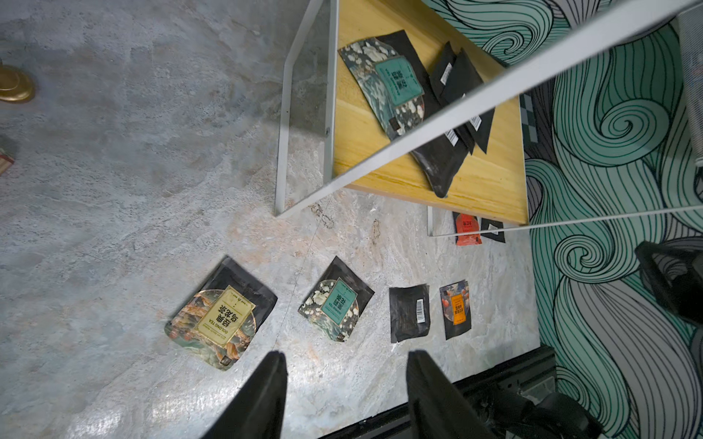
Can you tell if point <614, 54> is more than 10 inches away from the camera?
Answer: Yes
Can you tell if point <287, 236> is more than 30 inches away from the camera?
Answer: No
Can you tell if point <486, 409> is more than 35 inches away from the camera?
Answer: No
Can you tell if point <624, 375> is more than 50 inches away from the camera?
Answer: No
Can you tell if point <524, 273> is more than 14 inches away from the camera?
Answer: Yes
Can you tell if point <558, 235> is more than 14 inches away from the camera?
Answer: Yes
